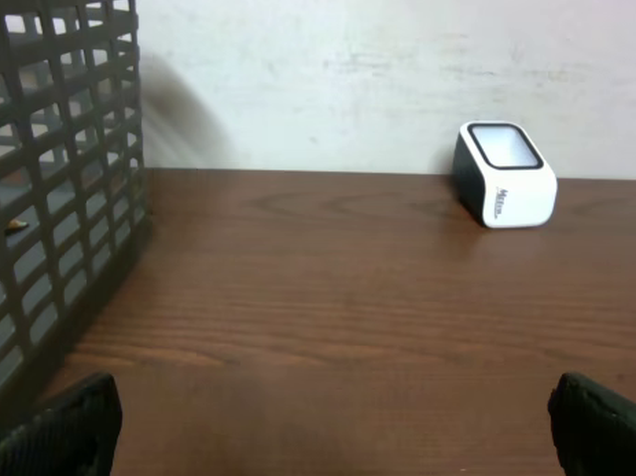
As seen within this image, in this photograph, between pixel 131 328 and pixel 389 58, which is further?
pixel 389 58

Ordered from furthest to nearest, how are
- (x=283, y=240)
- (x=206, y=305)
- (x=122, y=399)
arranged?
(x=283, y=240) > (x=206, y=305) > (x=122, y=399)

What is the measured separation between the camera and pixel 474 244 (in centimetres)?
46.5

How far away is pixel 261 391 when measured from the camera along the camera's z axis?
0.30 metres

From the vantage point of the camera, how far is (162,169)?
60.6 centimetres

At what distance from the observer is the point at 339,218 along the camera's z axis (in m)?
0.50

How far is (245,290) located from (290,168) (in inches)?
10.69

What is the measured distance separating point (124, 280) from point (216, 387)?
0.510 feet

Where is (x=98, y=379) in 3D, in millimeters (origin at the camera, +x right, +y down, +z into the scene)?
(-44, 29, 90)

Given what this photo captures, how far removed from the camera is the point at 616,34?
54.3 cm

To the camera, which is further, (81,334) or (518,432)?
(81,334)

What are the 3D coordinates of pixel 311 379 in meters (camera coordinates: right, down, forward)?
(-0.005, 0.099, 0.310)

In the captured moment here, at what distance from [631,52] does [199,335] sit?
0.62 m

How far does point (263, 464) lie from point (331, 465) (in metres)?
0.04

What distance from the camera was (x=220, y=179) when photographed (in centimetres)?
58.6

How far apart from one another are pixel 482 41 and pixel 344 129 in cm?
20.0

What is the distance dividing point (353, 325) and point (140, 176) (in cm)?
24.3

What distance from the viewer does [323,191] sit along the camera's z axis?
1.848ft

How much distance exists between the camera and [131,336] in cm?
34.0

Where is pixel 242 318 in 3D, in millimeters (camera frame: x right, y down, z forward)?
(-61, 65, 361)

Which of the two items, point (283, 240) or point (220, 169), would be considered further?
point (220, 169)

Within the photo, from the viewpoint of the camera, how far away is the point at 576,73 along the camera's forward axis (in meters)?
0.57

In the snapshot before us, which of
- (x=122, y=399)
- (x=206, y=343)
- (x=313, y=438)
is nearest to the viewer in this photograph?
(x=313, y=438)
